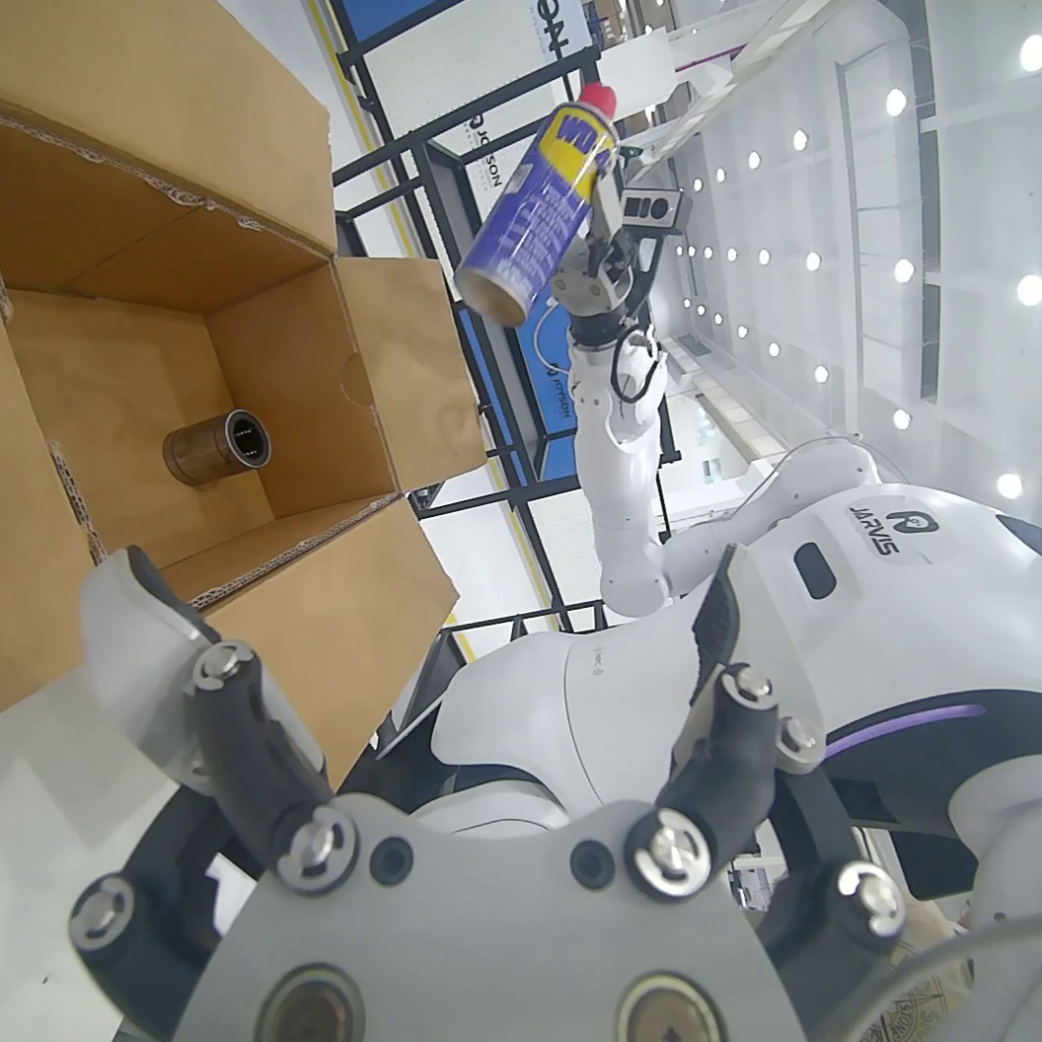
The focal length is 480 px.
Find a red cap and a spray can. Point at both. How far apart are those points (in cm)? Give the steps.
Red cap: pixel (597, 96), depth ~ 34.5 cm
Spray can: pixel (541, 211), depth ~ 33.6 cm
Gap across the image ~ 11.1 cm
Depth gap = 34.5 - 33.6 = 0.9 cm
Total distance = sqrt(gap across the image**2 + depth gap**2) = sqrt(11.1**2 + 0.9**2) = 11.1 cm
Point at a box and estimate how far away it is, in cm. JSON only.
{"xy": [114, 233], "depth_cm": 27.8}
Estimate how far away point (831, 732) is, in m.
0.333
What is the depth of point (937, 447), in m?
4.119
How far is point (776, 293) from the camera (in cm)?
517.5
